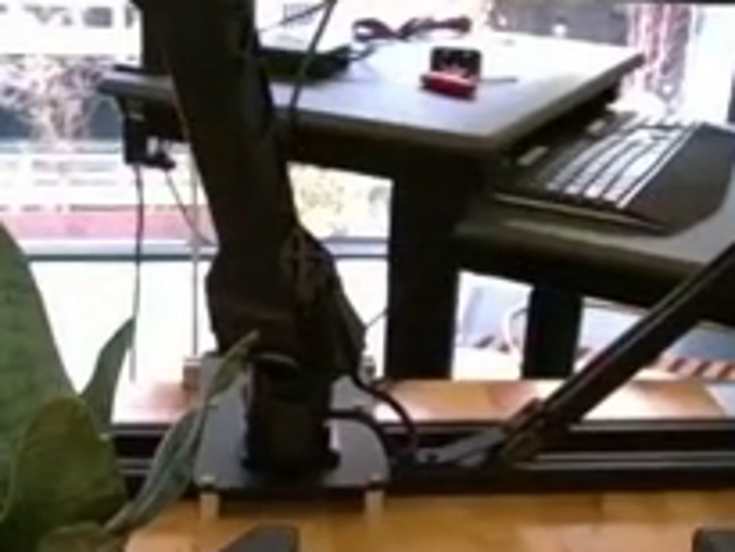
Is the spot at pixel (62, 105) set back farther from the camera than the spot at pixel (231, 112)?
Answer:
Yes
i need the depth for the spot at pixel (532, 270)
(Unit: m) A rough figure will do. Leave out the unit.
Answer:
1.1
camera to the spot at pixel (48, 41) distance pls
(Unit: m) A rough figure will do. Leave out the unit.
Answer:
3.3
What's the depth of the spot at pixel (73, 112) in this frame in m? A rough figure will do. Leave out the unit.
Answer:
3.4
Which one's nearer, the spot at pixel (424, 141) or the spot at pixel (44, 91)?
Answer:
spot at pixel (424, 141)
